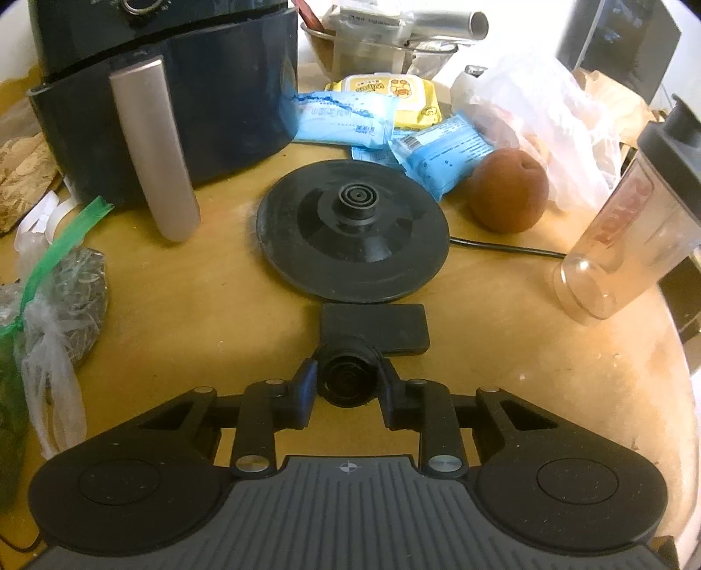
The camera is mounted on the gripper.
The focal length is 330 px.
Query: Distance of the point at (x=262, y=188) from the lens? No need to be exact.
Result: The point at (x=262, y=188) sits about 28 cm away.
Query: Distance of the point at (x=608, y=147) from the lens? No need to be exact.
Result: The point at (x=608, y=147) sits about 26 cm away.
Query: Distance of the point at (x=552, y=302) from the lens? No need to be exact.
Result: The point at (x=552, y=302) sits about 24 cm away.
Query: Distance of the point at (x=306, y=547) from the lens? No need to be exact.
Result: The point at (x=306, y=547) sits about 4 cm away.
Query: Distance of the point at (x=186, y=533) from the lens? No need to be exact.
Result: The point at (x=186, y=533) sits about 4 cm away.
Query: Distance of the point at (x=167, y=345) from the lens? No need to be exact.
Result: The point at (x=167, y=345) sits about 20 cm away.
